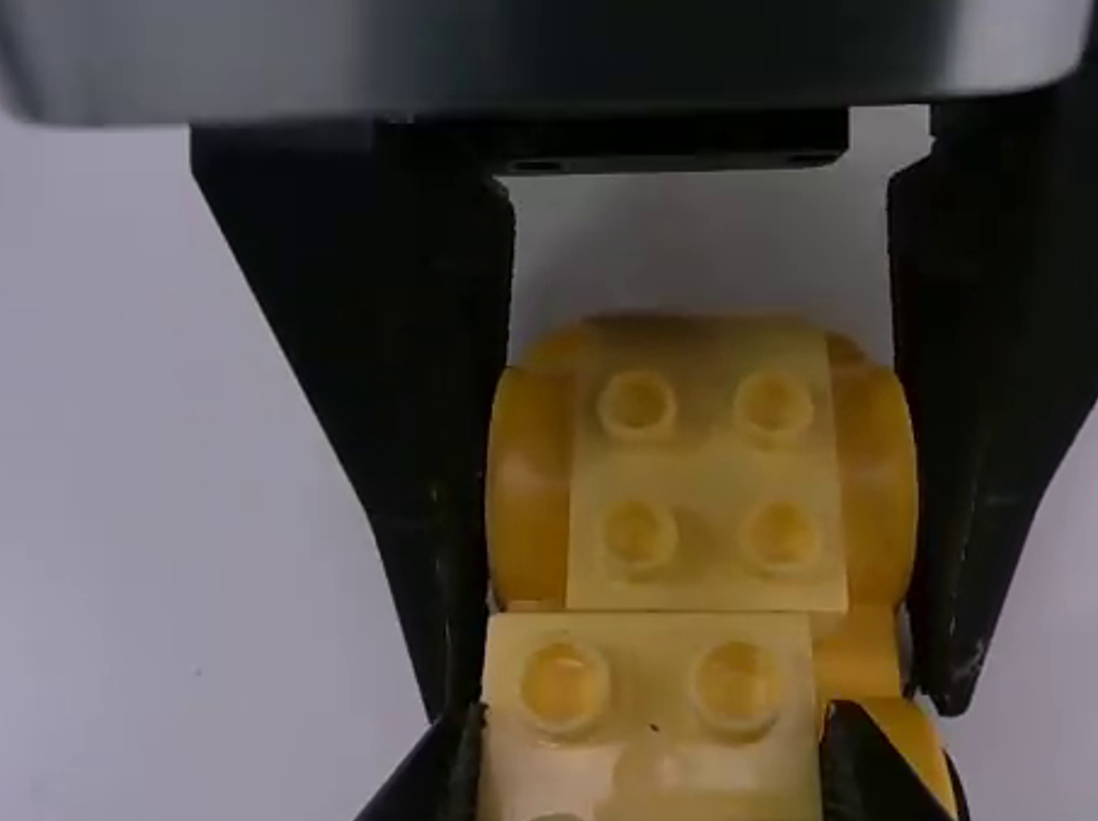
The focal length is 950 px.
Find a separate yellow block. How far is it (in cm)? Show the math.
Location: (633, 693)
Edge pixels: (481, 799), (818, 799)
Span in pixels = 818 - 481 = 337 px
Actual span: about 3.1 cm
Depth = focal length * actual span / span in pixels = 950 * 3.1 / 337 = 8.7 cm
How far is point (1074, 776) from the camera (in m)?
0.134
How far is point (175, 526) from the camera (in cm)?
15.3
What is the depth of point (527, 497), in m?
0.112
